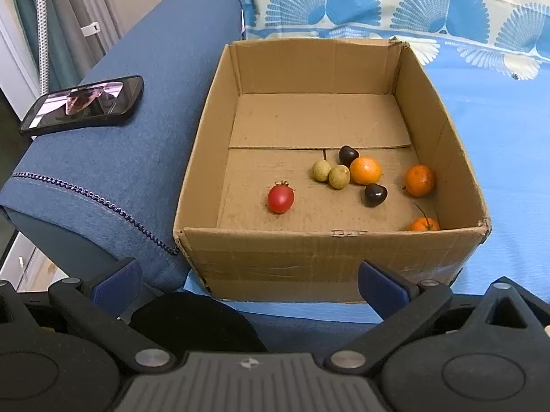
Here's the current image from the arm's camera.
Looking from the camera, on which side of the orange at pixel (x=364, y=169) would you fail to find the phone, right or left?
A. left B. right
B
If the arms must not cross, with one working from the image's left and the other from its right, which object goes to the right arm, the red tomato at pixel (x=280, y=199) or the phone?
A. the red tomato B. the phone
A
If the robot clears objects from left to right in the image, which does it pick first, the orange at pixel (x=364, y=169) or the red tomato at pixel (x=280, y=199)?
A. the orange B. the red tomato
B
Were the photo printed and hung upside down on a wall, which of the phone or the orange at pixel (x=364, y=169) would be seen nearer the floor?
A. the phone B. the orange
A
